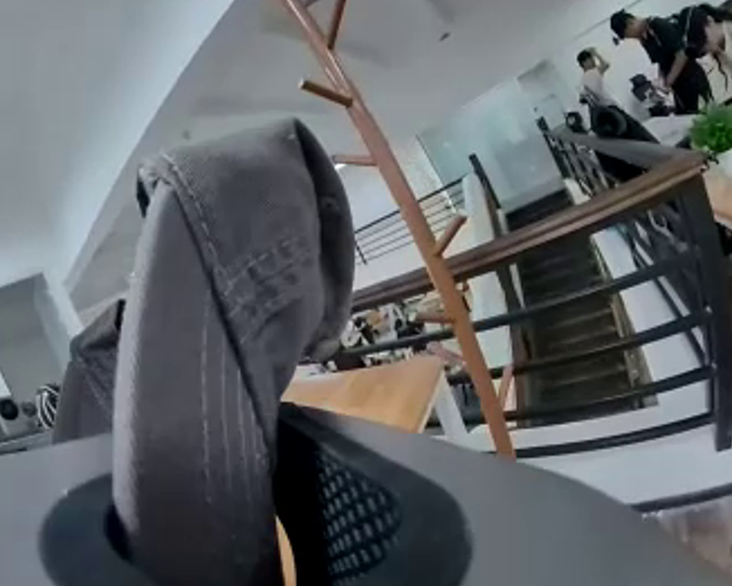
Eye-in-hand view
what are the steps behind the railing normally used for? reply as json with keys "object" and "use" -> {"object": "stairs", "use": "walking up or down between floors"}
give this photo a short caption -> grey cap held up close in an indoor space
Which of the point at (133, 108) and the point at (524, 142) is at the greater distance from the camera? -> The point at (524, 142)
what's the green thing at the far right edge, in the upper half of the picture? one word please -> plant
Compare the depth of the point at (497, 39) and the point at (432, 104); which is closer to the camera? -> The point at (497, 39)
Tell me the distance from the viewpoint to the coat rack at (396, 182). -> 52 cm
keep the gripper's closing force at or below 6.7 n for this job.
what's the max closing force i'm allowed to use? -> 6.7 n
